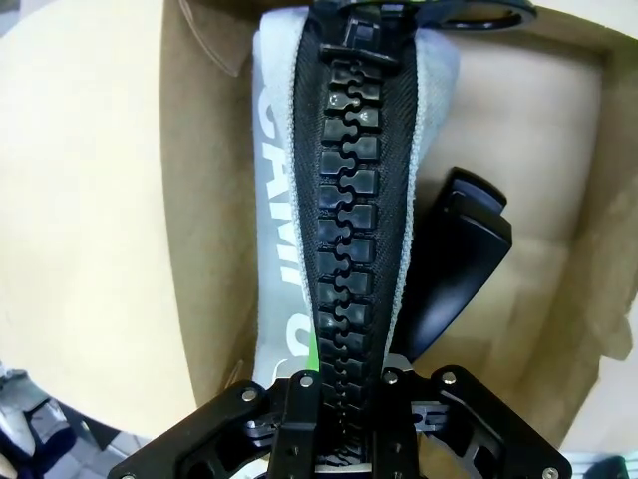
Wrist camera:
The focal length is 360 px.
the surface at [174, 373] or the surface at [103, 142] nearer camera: surface at [103, 142]
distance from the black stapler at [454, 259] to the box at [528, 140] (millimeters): 79
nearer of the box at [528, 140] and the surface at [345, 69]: surface at [345, 69]
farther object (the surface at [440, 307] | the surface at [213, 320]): surface at [213, 320]
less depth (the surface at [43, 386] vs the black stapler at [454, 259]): black stapler at [454, 259]
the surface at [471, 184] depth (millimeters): 163
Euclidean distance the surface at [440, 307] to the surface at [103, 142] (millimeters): 158
